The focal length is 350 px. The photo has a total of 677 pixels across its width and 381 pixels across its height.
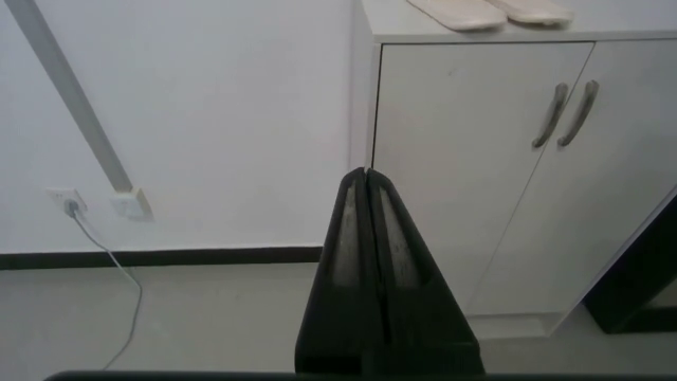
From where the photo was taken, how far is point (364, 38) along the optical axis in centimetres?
39.6

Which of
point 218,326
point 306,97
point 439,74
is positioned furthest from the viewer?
point 218,326

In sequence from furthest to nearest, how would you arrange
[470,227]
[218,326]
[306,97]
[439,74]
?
[218,326], [306,97], [470,227], [439,74]

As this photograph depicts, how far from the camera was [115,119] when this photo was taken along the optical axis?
2.080 feet

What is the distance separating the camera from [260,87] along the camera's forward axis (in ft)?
1.999

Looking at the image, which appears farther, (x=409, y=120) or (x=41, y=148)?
(x=41, y=148)

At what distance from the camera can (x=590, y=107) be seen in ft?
1.257

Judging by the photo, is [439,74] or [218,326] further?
[218,326]

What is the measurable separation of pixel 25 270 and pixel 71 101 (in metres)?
0.556

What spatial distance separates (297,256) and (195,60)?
0.520 m

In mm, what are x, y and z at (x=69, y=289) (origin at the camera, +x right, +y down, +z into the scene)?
(-645, 230, 842)

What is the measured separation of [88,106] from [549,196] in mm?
768

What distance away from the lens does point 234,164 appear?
710 millimetres

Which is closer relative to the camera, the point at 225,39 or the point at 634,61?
the point at 634,61

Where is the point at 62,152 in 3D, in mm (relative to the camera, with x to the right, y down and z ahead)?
(-528, -83, 673)

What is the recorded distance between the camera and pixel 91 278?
862mm

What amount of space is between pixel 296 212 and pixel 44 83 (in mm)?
512

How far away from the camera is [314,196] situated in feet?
2.541

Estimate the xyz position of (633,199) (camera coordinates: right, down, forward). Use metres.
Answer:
(0.441, 0.006, 0.501)

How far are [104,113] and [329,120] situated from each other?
1.343 feet

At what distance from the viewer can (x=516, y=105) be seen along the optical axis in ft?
1.265

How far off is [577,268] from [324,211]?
1.651ft

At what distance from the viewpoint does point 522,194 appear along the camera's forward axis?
1.567 feet
